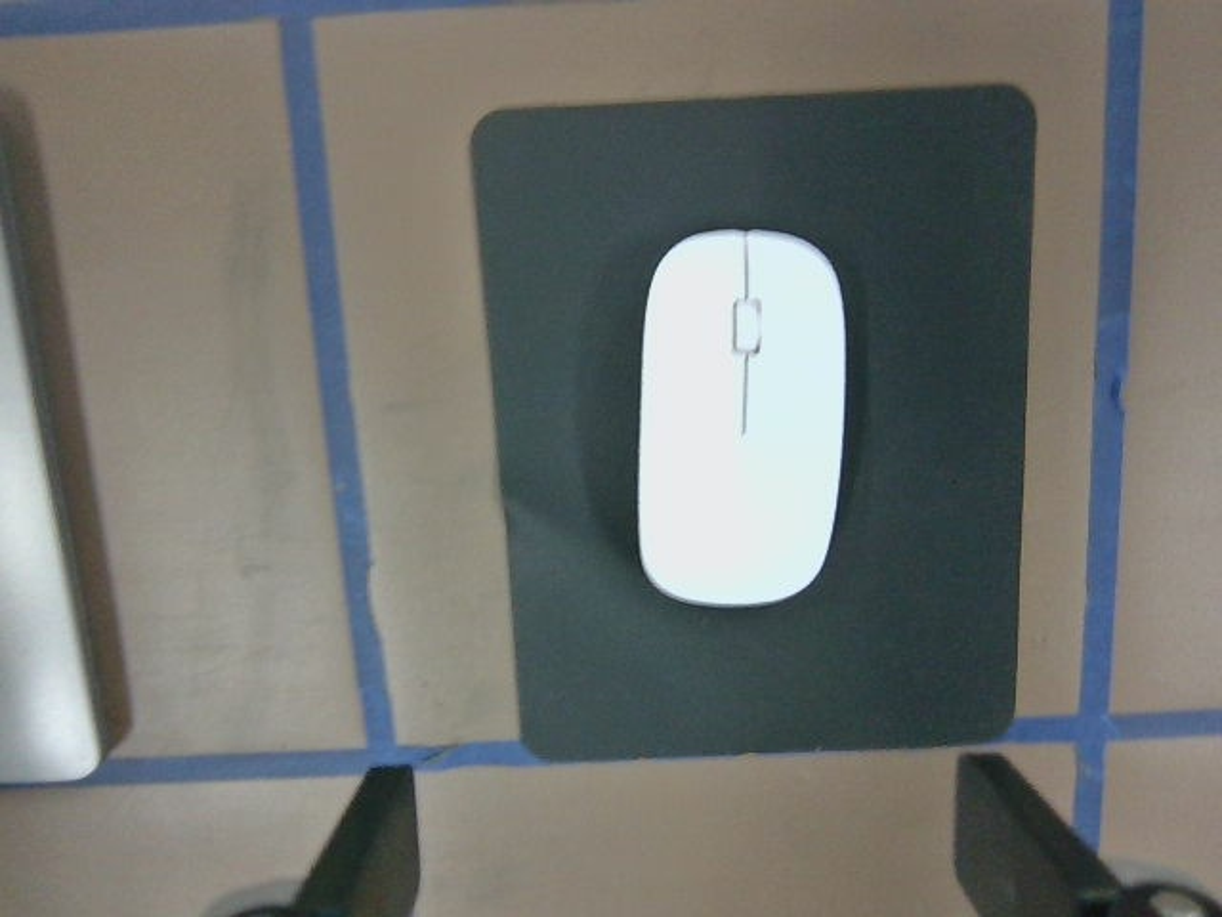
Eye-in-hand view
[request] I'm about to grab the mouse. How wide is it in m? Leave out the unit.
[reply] 0.057
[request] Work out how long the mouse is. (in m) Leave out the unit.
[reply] 0.111
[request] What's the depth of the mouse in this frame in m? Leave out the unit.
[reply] 0.252
